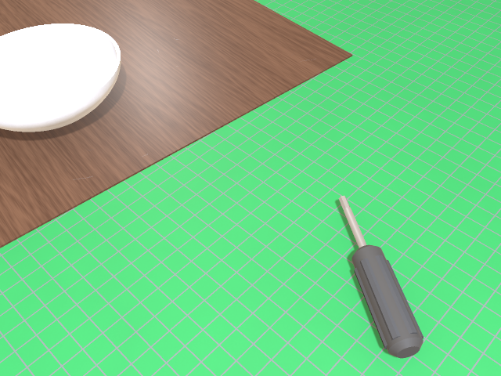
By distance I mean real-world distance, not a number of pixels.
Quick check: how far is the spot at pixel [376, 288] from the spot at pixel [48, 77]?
30 cm

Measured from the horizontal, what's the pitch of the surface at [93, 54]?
50 deg

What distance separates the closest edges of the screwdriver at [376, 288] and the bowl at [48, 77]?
18 cm

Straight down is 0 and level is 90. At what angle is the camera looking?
43 deg

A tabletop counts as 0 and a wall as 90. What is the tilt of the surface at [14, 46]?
64 deg

